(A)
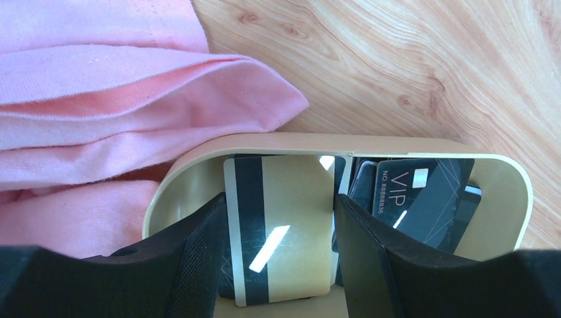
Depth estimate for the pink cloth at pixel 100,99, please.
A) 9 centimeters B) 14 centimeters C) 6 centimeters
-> A) 9 centimeters
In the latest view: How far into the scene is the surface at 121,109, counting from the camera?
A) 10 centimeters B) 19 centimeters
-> A) 10 centimeters
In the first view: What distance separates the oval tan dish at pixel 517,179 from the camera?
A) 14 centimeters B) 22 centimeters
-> A) 14 centimeters
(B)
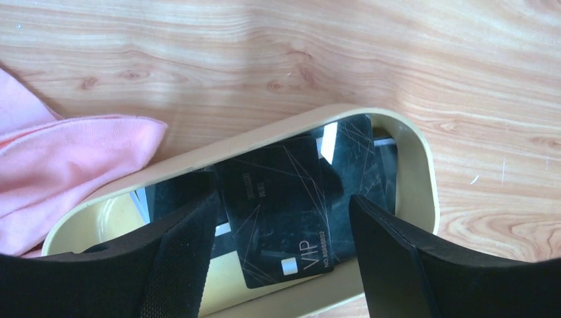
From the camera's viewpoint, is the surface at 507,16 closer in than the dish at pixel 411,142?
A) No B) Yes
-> A) No
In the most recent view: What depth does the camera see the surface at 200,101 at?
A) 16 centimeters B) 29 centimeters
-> A) 16 centimeters
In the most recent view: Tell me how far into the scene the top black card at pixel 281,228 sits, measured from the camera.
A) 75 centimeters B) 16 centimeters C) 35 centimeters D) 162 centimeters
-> B) 16 centimeters
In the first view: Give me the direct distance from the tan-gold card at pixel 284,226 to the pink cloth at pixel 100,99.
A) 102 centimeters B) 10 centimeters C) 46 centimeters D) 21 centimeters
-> B) 10 centimeters
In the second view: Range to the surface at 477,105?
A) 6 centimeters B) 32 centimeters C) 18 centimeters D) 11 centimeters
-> C) 18 centimeters
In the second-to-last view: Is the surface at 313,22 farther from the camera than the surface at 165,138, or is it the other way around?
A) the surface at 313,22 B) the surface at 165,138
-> A) the surface at 313,22
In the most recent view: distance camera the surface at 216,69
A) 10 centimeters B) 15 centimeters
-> B) 15 centimeters
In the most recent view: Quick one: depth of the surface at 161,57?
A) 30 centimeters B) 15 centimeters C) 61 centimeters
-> B) 15 centimeters
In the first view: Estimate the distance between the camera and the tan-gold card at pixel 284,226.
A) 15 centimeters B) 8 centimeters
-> A) 15 centimeters
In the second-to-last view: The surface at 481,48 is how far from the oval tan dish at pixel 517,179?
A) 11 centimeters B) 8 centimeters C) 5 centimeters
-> B) 8 centimeters
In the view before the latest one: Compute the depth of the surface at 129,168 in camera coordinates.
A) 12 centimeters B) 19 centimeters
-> A) 12 centimeters
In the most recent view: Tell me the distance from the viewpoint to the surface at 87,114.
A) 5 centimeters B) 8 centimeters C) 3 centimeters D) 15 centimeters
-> D) 15 centimeters
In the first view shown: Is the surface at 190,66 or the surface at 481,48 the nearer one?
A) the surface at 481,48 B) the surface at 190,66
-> B) the surface at 190,66
